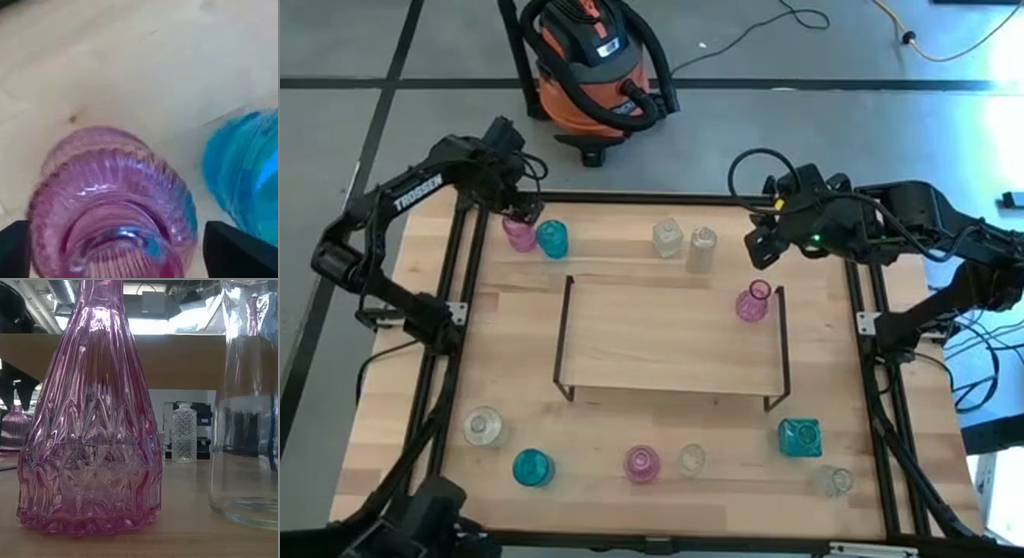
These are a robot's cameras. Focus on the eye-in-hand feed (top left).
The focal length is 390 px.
Q: How far is the ribbed pink vase @ column 112, row 231 located from the spot at column 218, row 155? Measure in centimetres. Roughly is fine.
A: 10
Q: Find the depth of the ribbed pink vase @ column 112, row 231. Measure in centimetres. Roughly is fine.
A: 11
Q: Depth estimate for the spot at column 220, row 13, please. Measure in centimetres. Roughly is fine.
A: 22
Q: How distant is the spot at column 27, row 255 from the spot at column 213, row 132? Measure in centimetres. Roughly is fine.
A: 15
Q: Is the spot at column 218, row 155 in front of the spot at column 27, row 255, as seen from the camera?
A: no
Q: Is the spot at column 137, row 58 in excess of 9 cm from the lens?
A: yes
Q: the spot at column 15, row 271 further than 20 cm from cam
A: no
Q: Estimate how far the spot at column 220, row 13 lies from the spot at column 15, row 271 in the physical scene. Measure in centimetres. Roughly is fine.
A: 18
